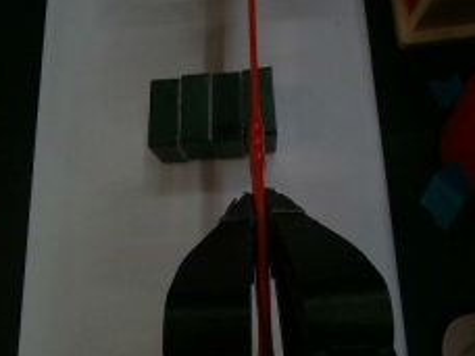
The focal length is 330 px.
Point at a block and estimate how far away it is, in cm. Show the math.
Position in the image: (163, 140)
Edge pixels: (148, 122), (177, 119)
Apparent span = √((177 - 148)² + (122 - 119)²) = 29 px
Real span ≈ 2.0 cm
Depth = focal length × real span / apparent span = 330 × 2.0 / 29 = 22.8 cm
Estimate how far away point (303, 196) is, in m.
0.237
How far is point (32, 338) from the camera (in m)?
0.229
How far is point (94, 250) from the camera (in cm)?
23.9
